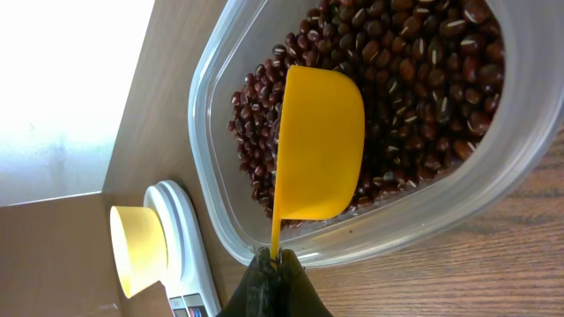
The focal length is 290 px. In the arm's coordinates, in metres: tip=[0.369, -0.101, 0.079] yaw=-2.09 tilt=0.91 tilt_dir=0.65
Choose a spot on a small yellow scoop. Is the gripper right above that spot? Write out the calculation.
Small yellow scoop: pixel (322, 121)
Going straight down, the gripper lands at: (314, 249)
Offset right in the image ≈ -0.006 m (as if seen from straight overhead; perspective puts the point's pixel right of the landing spot)
Offset up in the image ≈ 0.047 m
Image right, in the arm's axes = (cos(yaw), sin(yaw)) = (cos(-2.09), sin(-2.09)) = (-0.496, -0.868)
Image up, in the arm's axes = (-sin(yaw), cos(yaw)) = (0.868, -0.496)
Move = offset right × image right + offset up × image up = -0.006 × (-0.496, -0.868) + 0.047 × (0.868, -0.496) = (0.044, -0.018) m
Goal = tip + move = (0.369, -0.101) + (0.044, -0.018) = (0.413, -0.119) m
Length of the move = √(0.044² + (-0.018)²) = 0.048 m
Lined up (within 0.02 m)? 0.048 ≥ 0.02, so no
